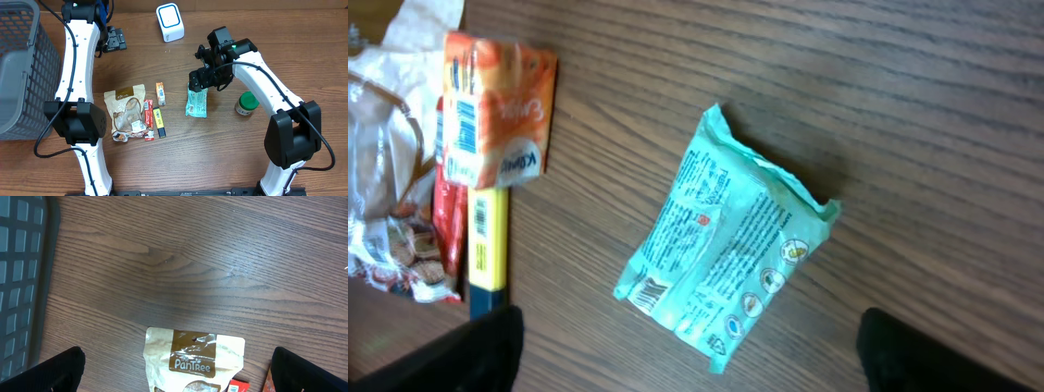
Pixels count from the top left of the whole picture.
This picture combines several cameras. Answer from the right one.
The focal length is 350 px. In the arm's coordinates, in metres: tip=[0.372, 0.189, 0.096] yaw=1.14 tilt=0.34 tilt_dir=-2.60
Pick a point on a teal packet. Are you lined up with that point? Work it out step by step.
Teal packet: at (723, 266)
Going straight down, the gripper lands at: (739, 233)
Gap right in the picture ≈ -0.008 m
Gap up in the picture ≈ -0.019 m
Picture right, in the arm's axes = (cos(yaw), sin(yaw)) = (cos(1.14), sin(1.14)) = (0.418, 0.909)
Picture up, in the arm's axes = (-sin(yaw), cos(yaw)) = (-0.909, 0.418)
Move = gap right * picture right + gap up * picture up = -0.008 * (0.418, 0.909) + (-0.019) * (-0.909, 0.418) = (0.014, -0.015) m
New position = tip + move = (0.372, 0.189) + (0.014, -0.015) = (0.386, 0.174) m
Distance to move = sqrt(0.014^2 + (-0.015)^2) = 0.021 m
Lined up (within 0.02 m)? 0.021 >= 0.02, so no
